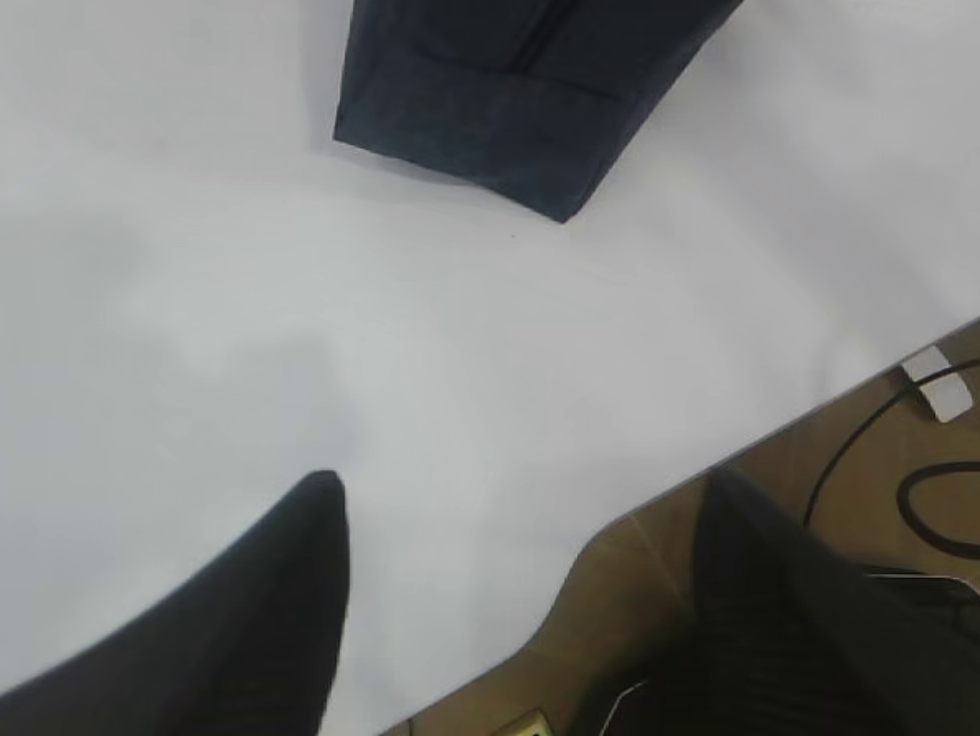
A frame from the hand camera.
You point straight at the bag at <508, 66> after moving 3mm left and 49mm up.
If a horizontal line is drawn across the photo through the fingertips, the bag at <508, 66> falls above it.
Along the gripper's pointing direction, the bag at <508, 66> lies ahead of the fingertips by 218mm.
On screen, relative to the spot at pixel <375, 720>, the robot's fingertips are higher.
